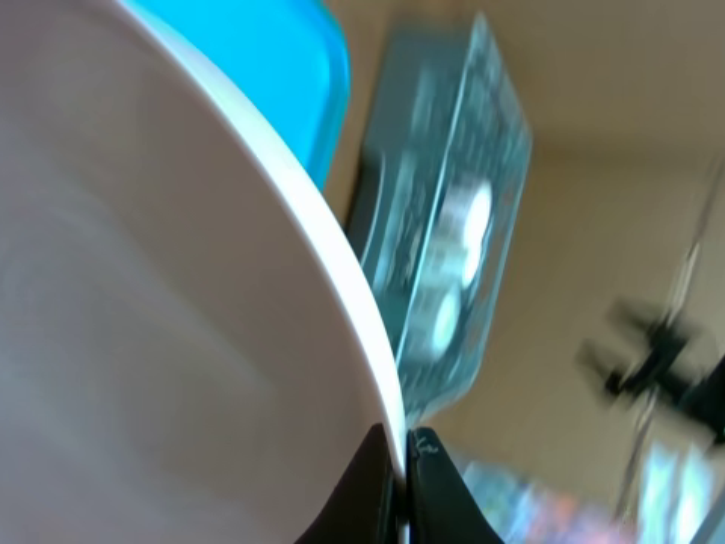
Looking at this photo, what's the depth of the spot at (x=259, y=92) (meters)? 0.394 meters
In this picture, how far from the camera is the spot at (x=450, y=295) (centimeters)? 69.2 centimeters
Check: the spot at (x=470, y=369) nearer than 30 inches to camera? No
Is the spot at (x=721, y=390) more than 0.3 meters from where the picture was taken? Yes
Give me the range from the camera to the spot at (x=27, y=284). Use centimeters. 12.0 centimeters
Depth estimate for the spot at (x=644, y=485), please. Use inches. 42.0 inches
